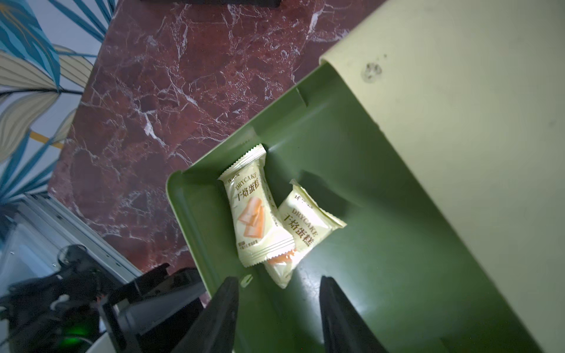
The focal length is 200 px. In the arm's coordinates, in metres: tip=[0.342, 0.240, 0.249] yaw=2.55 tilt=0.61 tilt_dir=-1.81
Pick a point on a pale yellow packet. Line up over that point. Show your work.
Pale yellow packet: at (263, 239)
Going straight down, the gripper lands at: (298, 250)
Offset right in the image: about -0.025 m
Offset up in the image: about 0.010 m
Image right, in the arm's axes = (cos(yaw), sin(yaw)) = (cos(2.55), sin(2.55)) = (-0.830, 0.558)
Image up, in the arm's axes = (-sin(yaw), cos(yaw)) = (-0.558, -0.830)
Move = offset right * image right + offset up * image up = -0.025 * (-0.830, 0.558) + 0.010 * (-0.558, -0.830) = (0.015, -0.022) m
Target = tip + move = (0.342, 0.240) + (0.015, -0.022) = (0.357, 0.218) m
Length of the move = sqrt(0.015^2 + (-0.022)^2) = 0.027 m
Lined up already (within 0.02 m)? 0.027 >= 0.02, so no
